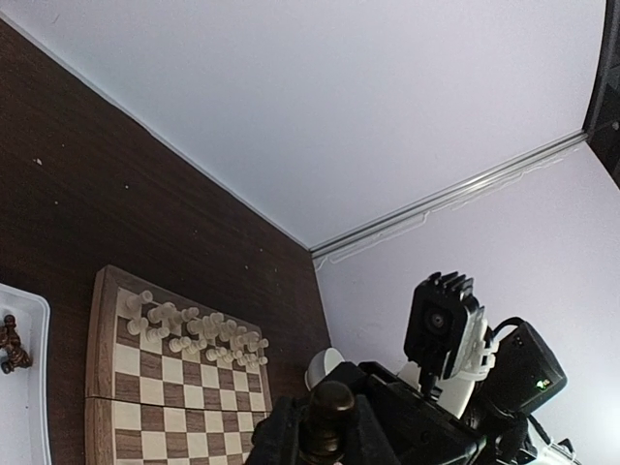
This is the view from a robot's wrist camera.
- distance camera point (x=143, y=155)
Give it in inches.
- 17.8 in
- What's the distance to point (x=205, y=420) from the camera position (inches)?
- 13.1 in
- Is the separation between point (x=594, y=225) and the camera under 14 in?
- no
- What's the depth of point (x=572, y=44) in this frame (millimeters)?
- 491 mm
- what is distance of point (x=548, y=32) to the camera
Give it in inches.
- 18.4 in
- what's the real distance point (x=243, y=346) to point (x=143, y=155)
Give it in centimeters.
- 33.5 cm
